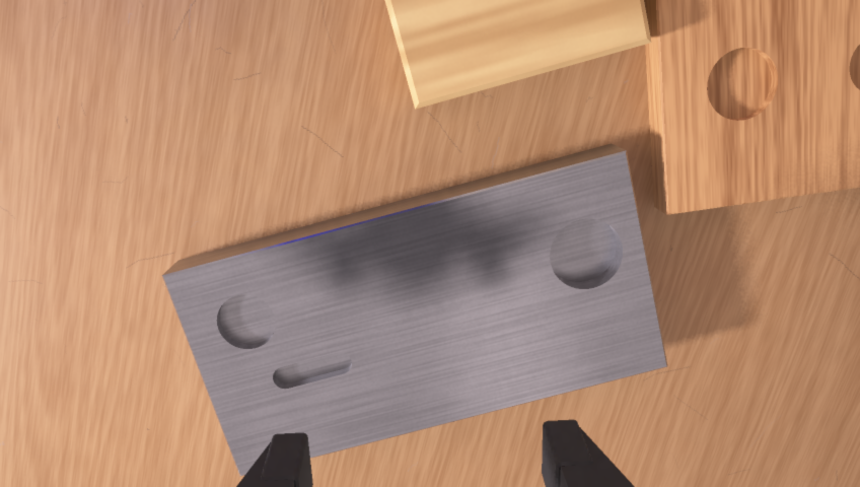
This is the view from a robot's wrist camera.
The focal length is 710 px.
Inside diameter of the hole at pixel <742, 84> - 20 millimetres
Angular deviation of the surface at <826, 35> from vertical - 90°
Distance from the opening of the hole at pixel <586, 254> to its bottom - 7 millimetres
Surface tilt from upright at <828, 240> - 90°
